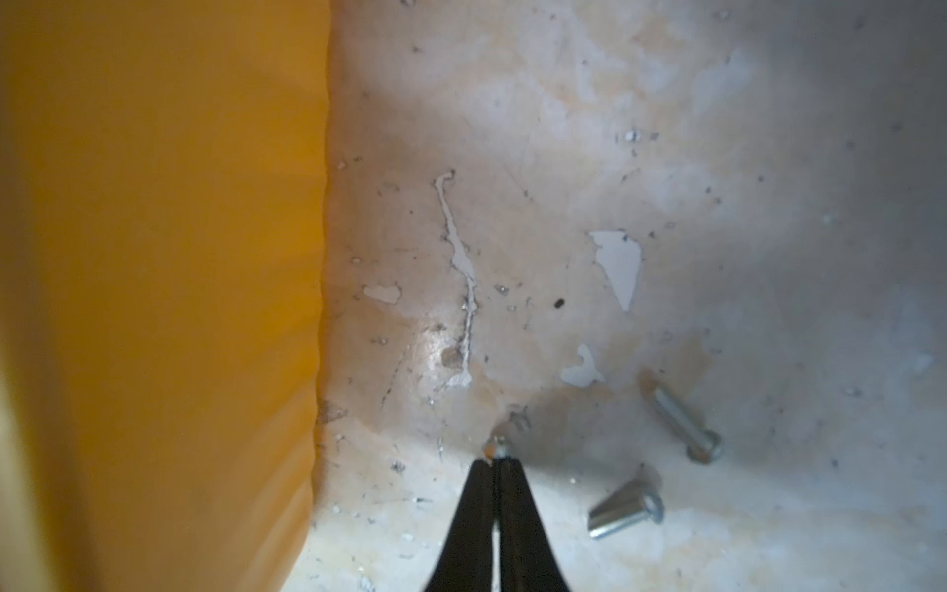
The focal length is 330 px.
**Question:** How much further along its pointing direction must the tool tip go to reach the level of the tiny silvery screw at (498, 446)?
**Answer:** 0.9 cm

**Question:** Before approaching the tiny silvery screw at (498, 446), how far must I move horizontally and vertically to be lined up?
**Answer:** Right 0.1 cm, up 0.4 cm

